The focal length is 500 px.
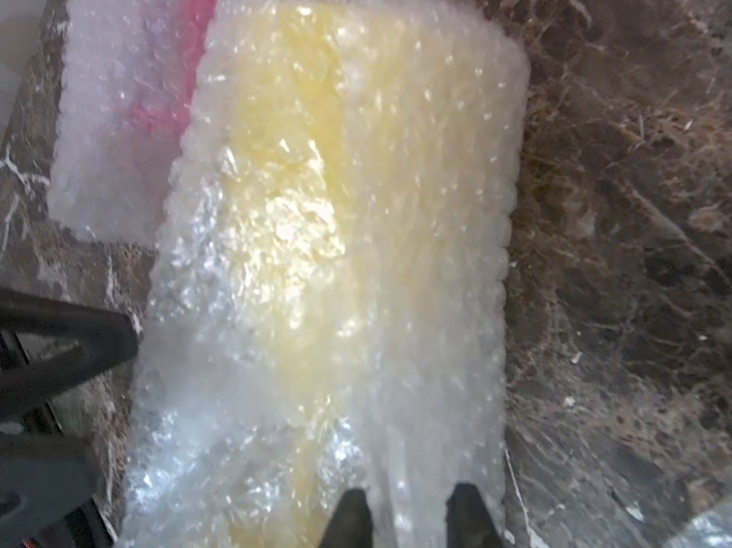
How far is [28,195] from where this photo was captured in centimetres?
44.8

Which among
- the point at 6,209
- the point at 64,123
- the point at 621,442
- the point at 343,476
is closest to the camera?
the point at 343,476

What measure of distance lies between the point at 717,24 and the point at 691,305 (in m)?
0.08

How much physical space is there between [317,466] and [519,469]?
3.06 inches

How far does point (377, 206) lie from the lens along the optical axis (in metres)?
0.13

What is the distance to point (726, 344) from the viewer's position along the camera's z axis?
136mm

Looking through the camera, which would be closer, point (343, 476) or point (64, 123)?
point (343, 476)

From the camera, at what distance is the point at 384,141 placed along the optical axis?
127 millimetres

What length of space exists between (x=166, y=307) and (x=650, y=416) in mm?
149

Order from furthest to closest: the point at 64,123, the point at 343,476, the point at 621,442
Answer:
1. the point at 64,123
2. the point at 621,442
3. the point at 343,476

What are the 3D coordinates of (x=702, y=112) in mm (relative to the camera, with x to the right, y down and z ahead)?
(104, -46, 141)

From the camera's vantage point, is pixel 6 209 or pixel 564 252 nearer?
pixel 564 252

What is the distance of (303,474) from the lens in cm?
13.5

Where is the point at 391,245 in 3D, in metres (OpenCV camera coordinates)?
(0.007, -0.007, 0.130)

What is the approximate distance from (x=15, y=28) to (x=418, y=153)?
0.56 metres

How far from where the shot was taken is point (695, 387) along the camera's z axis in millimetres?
141

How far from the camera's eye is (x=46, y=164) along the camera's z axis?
43.2 centimetres

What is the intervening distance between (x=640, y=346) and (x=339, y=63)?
119mm

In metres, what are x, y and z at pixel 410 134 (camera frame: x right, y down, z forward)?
(0.012, -0.035, 0.129)

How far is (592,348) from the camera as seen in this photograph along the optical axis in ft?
0.52

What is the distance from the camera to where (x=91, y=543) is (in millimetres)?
340

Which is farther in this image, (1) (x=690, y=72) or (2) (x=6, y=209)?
(2) (x=6, y=209)

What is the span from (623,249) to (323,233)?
0.317ft
